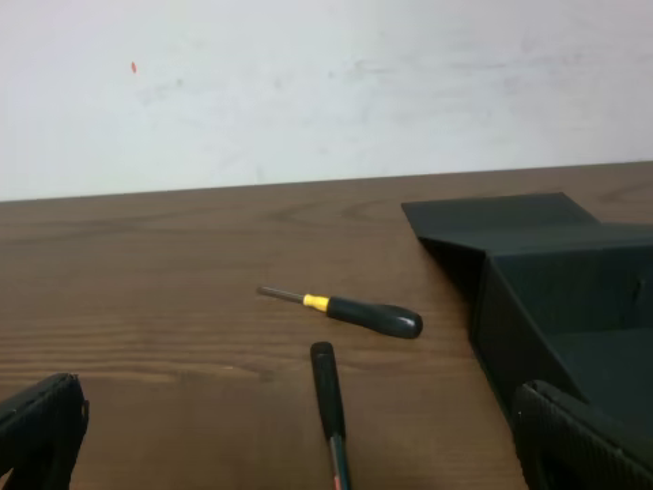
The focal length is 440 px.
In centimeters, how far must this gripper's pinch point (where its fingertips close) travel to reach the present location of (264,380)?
23.3

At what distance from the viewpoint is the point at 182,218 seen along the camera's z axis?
540 mm

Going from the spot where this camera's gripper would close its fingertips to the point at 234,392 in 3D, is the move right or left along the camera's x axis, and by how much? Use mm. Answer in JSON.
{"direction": "left", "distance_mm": 59}

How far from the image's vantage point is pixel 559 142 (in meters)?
0.616

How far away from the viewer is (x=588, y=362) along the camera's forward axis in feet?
1.060

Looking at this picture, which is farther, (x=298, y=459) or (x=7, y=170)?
(x=7, y=170)

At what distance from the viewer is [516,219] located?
503mm

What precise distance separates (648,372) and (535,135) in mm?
381

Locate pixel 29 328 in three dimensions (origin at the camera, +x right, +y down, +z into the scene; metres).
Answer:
(-0.261, 0.073, 0.370)

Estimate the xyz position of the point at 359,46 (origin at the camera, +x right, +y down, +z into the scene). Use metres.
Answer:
(0.039, -0.239, 0.535)

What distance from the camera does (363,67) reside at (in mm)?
548

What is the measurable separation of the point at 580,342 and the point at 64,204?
2.035 ft

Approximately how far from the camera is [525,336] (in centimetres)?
25.8

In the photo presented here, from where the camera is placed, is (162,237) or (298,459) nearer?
(298,459)

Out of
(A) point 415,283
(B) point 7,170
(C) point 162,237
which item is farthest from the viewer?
(B) point 7,170

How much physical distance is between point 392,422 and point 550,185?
1.399 ft

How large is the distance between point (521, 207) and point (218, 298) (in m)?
0.363

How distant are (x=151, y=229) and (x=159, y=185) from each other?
116mm

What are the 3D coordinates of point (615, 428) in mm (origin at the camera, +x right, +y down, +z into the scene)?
(46, 29, 73)

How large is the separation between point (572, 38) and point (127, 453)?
0.633 meters

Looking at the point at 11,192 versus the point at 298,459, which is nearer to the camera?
the point at 298,459

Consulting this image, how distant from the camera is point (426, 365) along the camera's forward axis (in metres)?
0.326

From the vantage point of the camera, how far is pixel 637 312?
0.343 meters

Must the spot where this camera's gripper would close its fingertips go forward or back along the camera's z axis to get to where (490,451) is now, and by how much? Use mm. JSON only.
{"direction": "forward", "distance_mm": 171}

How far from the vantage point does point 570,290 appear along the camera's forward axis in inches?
12.94

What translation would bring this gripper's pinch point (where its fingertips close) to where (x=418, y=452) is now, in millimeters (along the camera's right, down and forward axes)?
(61, 90, 171)

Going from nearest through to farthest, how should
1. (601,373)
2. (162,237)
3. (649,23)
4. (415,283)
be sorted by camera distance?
(601,373) → (415,283) → (162,237) → (649,23)
